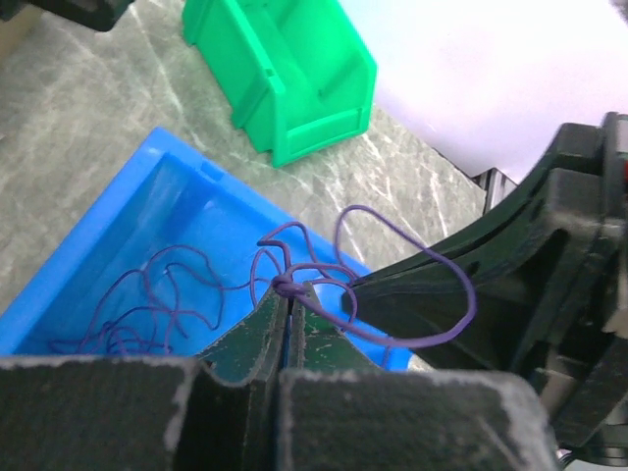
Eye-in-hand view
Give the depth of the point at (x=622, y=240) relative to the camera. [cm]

About 10.2cm from the camera.

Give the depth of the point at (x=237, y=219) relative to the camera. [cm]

About 25.3cm from the camera.

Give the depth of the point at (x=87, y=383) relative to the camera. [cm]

About 3.3cm from the camera.

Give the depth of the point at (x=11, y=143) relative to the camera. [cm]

About 28.8cm from the camera.

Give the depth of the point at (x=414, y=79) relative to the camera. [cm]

About 49.6cm from the camera.

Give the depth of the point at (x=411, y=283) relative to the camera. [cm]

About 16.4cm from the camera.

